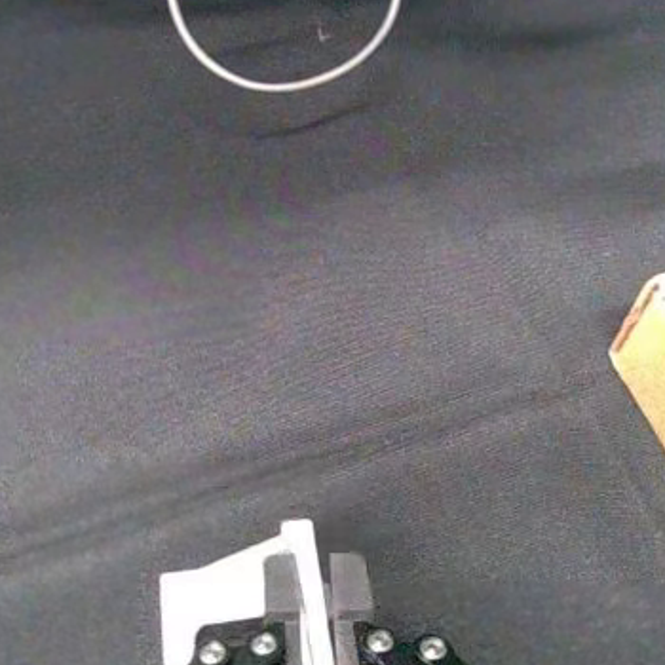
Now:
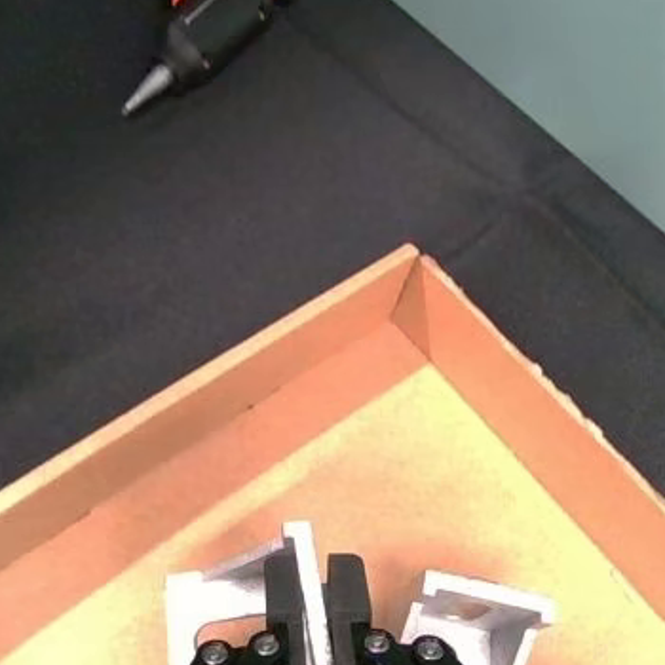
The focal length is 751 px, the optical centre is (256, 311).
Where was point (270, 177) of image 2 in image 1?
out of view
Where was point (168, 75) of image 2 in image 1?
out of view
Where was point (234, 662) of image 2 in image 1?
on the gripper
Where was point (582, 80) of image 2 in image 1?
out of view
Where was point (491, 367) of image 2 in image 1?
out of view
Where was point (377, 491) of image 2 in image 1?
out of view
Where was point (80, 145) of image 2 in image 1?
out of view
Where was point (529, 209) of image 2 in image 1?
out of view
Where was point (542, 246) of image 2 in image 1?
out of view
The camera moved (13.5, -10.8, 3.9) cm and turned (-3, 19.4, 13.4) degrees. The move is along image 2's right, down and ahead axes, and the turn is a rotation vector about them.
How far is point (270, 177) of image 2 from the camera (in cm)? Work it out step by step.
Match in image 1: out of view, so can't triangulate
Estimated depth ≈ 31.4 cm
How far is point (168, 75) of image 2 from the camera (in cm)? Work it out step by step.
Match in image 1: out of view, so can't triangulate
Estimated depth ≈ 31.9 cm
